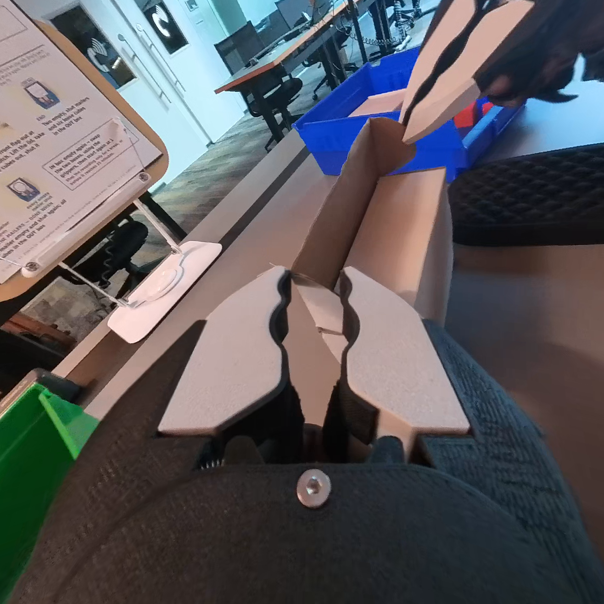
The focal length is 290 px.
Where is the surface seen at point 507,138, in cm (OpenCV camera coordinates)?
(27.3, -21.8, 35.5)

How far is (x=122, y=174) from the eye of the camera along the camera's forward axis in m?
0.444

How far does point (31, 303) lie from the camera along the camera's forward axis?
365.6 cm

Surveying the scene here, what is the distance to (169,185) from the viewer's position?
4359mm

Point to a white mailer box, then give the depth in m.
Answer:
(400,231), 0.180 m

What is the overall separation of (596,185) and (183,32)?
5.883 metres

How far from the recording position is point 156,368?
80mm

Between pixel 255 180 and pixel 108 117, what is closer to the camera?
pixel 108 117

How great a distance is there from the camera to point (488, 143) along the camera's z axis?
1.099 ft

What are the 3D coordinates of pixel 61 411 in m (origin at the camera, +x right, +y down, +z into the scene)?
(-0.213, 0.096, 0.272)

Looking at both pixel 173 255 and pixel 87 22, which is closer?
pixel 173 255

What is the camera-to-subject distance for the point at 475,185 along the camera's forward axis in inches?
11.88

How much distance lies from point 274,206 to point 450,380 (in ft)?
1.748

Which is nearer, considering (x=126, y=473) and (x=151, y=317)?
(x=126, y=473)

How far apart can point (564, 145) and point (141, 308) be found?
0.656 meters

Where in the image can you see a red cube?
(466, 117)

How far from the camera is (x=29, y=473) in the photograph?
31.6 centimetres

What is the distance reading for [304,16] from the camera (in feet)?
7.547

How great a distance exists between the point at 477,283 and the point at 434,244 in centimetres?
11.1

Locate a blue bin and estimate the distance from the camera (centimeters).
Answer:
(345, 135), 41.0 centimeters
